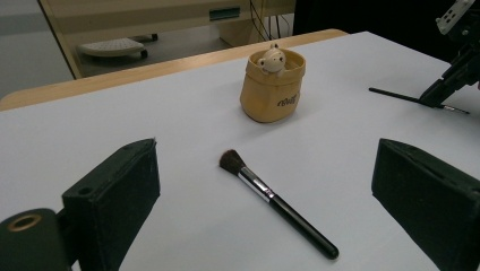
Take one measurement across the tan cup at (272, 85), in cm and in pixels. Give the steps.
Real span ~ 7.4 cm
Opposite edges: (244, 79), (299, 91)
Span in pixels = sqrt((299 - 244)**2 + (91 - 79)**2) = 56 px
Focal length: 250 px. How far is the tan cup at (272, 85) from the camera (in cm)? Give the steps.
Distance from the camera = focal length * real span / span in pixels = 250 * 7.4 / 56 = 33.0 cm
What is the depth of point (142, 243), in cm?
21.1
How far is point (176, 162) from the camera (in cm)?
28.3
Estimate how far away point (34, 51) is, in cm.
111.4
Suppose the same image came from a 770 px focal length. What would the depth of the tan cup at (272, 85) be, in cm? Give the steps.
Distance from the camera = focal length * real span / span in pixels = 770 * 7.4 / 56 = 101.8 cm
